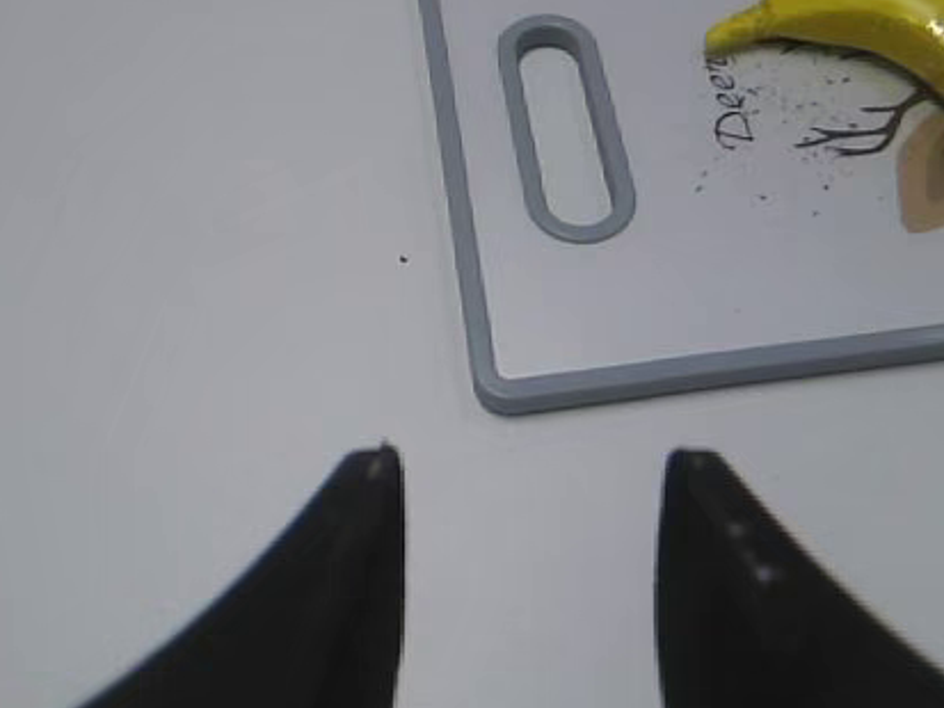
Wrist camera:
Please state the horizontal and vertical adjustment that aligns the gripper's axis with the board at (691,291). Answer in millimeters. right by 58 and down by 78
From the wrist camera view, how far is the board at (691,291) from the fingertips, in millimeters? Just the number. 267
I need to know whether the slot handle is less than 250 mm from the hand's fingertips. No
